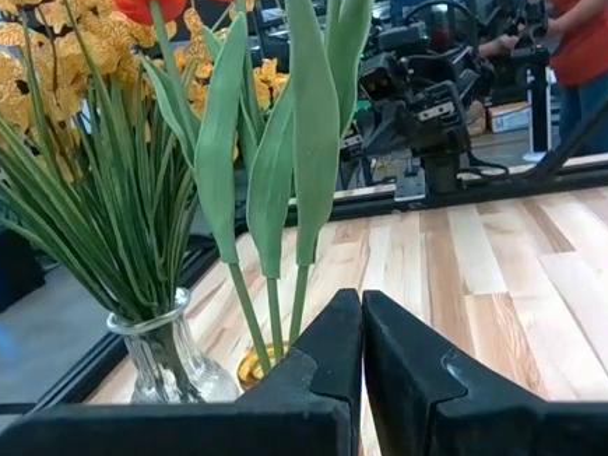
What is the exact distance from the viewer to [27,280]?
3357 mm

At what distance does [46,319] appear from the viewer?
2822 millimetres

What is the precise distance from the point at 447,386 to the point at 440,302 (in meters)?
0.422

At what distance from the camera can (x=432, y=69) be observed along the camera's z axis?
0.624m

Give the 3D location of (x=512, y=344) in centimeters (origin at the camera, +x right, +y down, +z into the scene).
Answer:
(17.6, 9.9, 37.4)

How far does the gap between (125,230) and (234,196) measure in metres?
0.085

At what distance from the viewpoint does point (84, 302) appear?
296.1 cm

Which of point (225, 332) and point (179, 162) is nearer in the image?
point (179, 162)

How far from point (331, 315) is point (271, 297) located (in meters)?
0.119

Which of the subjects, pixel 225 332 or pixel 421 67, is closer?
pixel 225 332

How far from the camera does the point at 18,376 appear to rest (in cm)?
223.8

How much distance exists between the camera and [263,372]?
0.205 m

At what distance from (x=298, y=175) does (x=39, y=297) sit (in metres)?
3.609

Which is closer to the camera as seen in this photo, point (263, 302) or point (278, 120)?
point (278, 120)

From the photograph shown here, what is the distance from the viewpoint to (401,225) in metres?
0.688

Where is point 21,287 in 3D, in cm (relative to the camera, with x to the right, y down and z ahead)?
(-203.6, 43.0, 330.0)

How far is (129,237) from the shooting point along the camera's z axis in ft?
0.833
